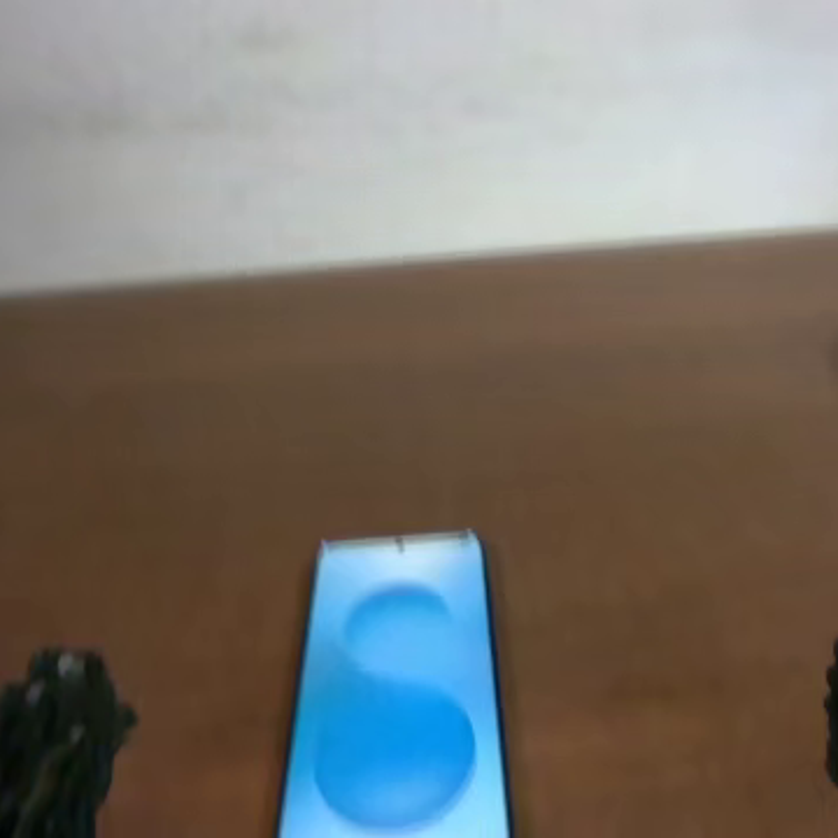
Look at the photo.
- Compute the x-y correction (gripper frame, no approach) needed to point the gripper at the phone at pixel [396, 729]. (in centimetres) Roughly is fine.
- left: 3 centimetres and down: 15 centimetres
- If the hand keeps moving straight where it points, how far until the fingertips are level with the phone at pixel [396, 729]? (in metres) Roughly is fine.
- 0.12 metres
